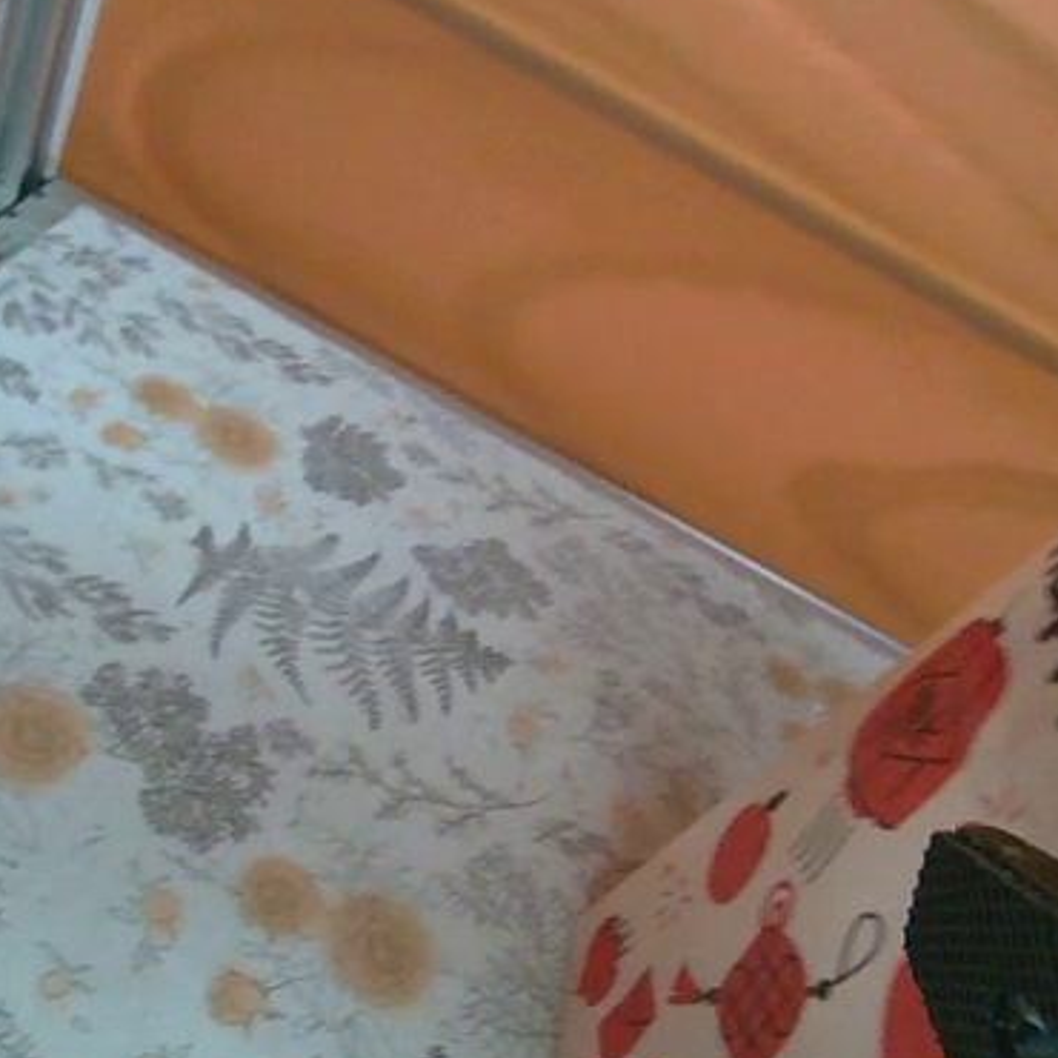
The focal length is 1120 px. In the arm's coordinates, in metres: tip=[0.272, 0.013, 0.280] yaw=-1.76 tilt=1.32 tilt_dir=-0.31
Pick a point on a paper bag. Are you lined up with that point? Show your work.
Paper bag: at (747, 1045)
Spot straight below the gripper: below the picture
Error right in the picture ≈ 0.167 m
Error up in the picture ≈ 0.069 m
Picture right, in the arm's axes = (cos(yaw), sin(yaw)) = (cos(-1.76), sin(-1.76)) = (-0.188, -0.982)
Picture up, in the arm's axes = (-sin(yaw), cos(yaw)) = (0.982, -0.188)
Move = error right · picture right + error up · picture up = 0.167 · (-0.188, -0.982) + 0.069 · (0.982, -0.188) = (0.036, -0.177) m
New position = tip + move = (0.272, 0.013) + (0.036, -0.177) = (0.308, -0.164) m
Length of the move = √(0.036² + (-0.177)²) = 0.181 m
Lined up (within 0.02 m)? 0.181 ≥ 0.02, so no
